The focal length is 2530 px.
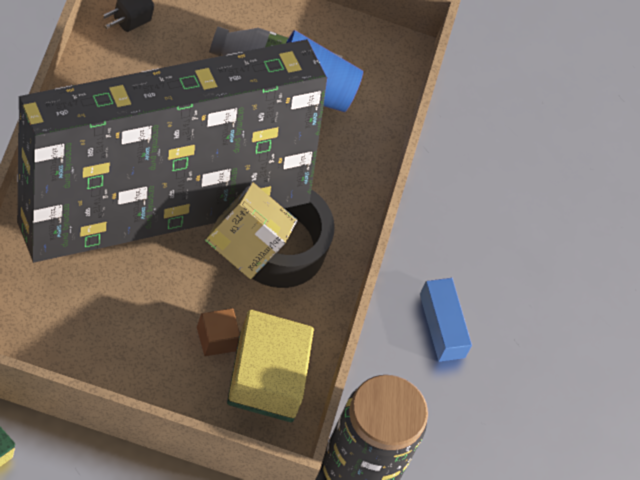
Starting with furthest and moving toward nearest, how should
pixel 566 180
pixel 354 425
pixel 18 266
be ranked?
pixel 566 180
pixel 18 266
pixel 354 425

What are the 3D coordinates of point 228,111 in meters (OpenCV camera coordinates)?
(-0.089, -0.126, 2.470)

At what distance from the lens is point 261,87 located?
2467 millimetres

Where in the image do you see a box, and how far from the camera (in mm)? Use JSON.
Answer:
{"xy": [166, 147], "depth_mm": 2477}

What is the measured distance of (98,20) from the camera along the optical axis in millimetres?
2754

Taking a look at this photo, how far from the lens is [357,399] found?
2437 mm

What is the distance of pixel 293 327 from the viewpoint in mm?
2539

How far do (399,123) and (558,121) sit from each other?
184 mm

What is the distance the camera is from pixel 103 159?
2.456 metres

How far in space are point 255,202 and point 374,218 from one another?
0.205 m

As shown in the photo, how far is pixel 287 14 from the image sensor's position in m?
2.806

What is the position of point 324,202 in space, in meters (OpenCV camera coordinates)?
(0.005, -0.039, 2.641)

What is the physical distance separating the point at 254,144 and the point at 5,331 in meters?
0.316

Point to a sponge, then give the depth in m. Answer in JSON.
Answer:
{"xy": [270, 366], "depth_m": 2.491}

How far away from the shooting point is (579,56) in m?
2.859

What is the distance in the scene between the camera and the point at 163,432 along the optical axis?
2485 millimetres

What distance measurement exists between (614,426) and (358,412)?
0.341m

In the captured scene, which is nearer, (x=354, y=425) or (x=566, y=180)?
(x=354, y=425)

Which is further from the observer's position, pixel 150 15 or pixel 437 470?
pixel 150 15
